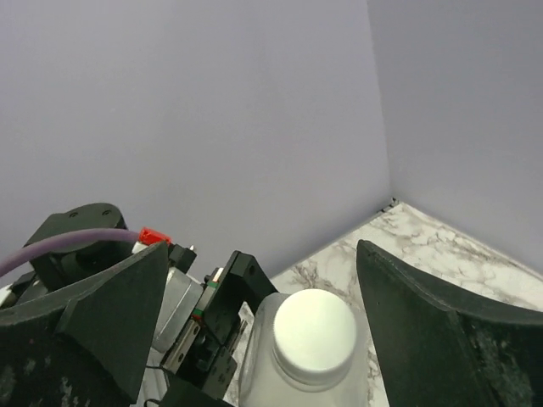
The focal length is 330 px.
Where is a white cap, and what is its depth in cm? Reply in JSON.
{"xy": [314, 322], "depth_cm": 14.9}
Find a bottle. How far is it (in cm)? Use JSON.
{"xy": [306, 356], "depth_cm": 14.2}
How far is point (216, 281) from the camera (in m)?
0.250
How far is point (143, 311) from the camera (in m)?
0.121
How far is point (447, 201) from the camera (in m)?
0.793
